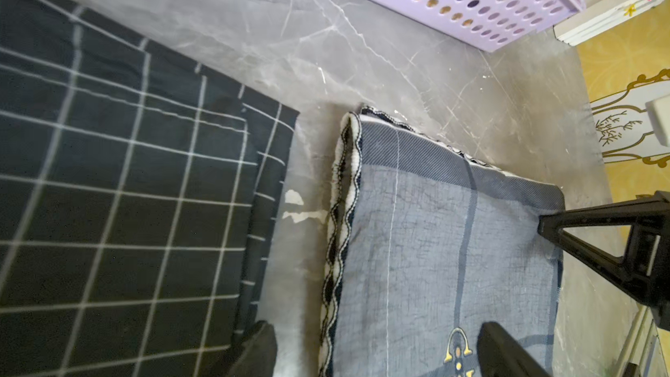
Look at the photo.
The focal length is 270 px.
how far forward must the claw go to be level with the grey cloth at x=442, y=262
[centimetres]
~7 centimetres
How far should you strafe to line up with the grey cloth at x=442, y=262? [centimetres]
4 centimetres right
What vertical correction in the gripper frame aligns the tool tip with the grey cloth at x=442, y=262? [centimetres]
3 centimetres down
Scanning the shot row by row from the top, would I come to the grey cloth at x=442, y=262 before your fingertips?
yes
